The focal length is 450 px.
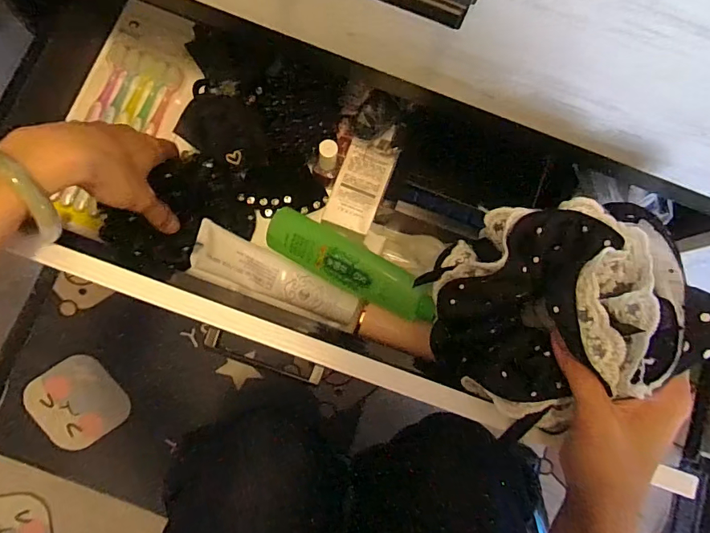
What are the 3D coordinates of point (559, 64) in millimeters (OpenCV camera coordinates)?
(118, -116, 258)

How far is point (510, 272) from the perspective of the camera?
305mm

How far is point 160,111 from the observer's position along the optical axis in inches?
19.02

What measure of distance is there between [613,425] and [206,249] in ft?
1.229

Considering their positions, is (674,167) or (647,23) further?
(674,167)

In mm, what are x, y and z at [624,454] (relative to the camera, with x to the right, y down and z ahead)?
(160, 111, 265)

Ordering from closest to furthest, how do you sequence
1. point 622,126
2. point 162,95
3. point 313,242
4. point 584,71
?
point 584,71
point 622,126
point 313,242
point 162,95

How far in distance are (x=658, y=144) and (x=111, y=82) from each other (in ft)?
1.675

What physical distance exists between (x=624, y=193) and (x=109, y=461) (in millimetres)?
816

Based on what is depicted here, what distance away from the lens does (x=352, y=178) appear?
45.8 cm

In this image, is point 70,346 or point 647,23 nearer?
point 647,23

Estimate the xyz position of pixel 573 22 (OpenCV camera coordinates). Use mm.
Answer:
(111, -125, 229)

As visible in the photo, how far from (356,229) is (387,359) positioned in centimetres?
13.2

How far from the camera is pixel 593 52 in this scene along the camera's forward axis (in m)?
0.243

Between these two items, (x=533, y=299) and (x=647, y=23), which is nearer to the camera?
(x=647, y=23)

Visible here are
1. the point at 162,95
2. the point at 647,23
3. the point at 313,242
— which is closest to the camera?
the point at 647,23

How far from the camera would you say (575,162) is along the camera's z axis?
1.383 ft

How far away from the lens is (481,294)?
0.320m

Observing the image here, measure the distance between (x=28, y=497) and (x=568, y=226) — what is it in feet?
2.833

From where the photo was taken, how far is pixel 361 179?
45.9 cm

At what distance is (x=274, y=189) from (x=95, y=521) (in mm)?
632

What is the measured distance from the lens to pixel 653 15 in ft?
0.694

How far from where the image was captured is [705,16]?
0.663 ft
